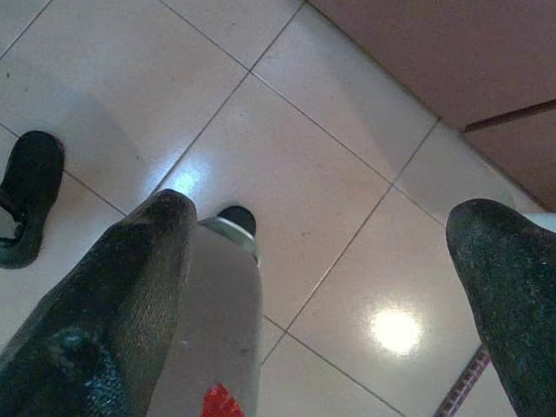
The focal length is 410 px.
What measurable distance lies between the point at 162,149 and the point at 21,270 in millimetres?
267

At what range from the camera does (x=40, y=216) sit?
59.1 centimetres

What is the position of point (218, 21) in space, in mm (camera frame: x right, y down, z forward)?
(-92, -288, 615)

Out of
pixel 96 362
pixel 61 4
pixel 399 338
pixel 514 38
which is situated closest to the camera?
pixel 96 362

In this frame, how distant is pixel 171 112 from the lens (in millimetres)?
615

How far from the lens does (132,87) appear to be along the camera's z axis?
60.7cm

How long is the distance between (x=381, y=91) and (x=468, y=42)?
0.213 meters

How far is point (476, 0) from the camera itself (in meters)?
0.384

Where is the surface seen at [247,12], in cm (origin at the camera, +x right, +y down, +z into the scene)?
(-4.8, -30.5, 61.9)

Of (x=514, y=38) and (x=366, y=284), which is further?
(x=366, y=284)

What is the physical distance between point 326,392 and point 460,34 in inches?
21.87

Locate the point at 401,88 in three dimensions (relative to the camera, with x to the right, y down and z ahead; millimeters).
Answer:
(202, -198, 652)

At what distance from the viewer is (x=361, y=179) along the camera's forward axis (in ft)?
2.150

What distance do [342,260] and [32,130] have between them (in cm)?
50.7

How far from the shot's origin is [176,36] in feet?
2.000

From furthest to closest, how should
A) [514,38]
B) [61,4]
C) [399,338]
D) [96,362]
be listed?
[399,338], [61,4], [514,38], [96,362]

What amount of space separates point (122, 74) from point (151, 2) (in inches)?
4.62

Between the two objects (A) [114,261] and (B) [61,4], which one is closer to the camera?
(A) [114,261]

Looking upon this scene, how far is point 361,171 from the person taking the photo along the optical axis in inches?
25.78

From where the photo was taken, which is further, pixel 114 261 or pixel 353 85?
pixel 353 85

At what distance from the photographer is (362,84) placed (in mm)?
646

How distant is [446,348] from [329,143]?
15.57 inches

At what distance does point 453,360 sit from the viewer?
2.246 feet
